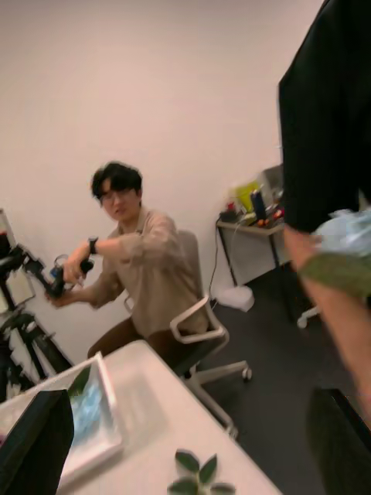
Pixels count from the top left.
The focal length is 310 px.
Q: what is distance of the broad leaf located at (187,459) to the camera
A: 615mm
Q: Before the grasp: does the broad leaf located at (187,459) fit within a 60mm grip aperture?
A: yes
